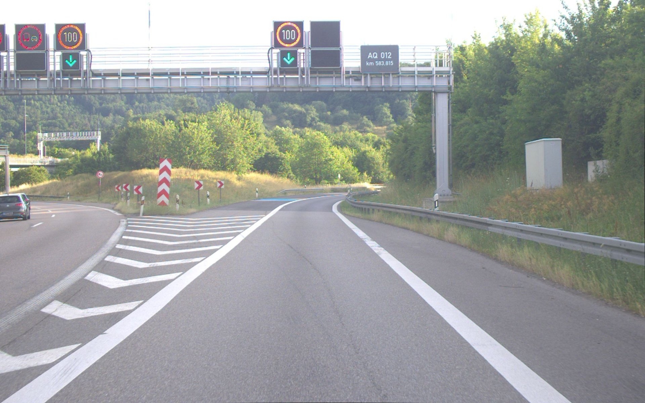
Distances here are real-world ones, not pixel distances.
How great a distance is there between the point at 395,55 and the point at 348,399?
44.4 meters

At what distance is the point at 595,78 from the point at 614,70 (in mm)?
1255

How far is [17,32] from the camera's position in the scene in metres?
51.7

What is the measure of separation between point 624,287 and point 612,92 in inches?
1022

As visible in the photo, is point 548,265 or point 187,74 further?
point 187,74

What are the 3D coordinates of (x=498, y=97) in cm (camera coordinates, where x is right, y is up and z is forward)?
(931, 519, 6011)

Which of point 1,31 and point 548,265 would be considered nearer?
point 548,265

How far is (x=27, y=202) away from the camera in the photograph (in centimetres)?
5736

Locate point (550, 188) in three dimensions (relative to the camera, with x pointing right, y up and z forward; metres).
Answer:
(7.29, 0.27, 36.47)

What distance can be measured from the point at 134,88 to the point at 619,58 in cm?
2190

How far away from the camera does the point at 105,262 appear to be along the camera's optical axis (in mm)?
23195

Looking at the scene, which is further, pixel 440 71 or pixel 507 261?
pixel 440 71

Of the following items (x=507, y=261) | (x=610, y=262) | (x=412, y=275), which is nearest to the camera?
(x=610, y=262)

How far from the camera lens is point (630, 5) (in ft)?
150

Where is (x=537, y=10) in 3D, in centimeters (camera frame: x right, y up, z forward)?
(1078, 923, 5724)

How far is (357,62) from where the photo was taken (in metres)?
53.0

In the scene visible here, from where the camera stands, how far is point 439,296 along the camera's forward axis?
1660 cm

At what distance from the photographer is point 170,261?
23633 mm

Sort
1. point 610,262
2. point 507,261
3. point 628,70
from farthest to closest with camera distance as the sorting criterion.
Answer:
point 628,70, point 507,261, point 610,262

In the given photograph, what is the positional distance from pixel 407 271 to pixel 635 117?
1280 centimetres

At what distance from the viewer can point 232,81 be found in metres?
52.4

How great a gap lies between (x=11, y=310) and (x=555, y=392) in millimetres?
7721

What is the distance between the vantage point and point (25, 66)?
2030 inches
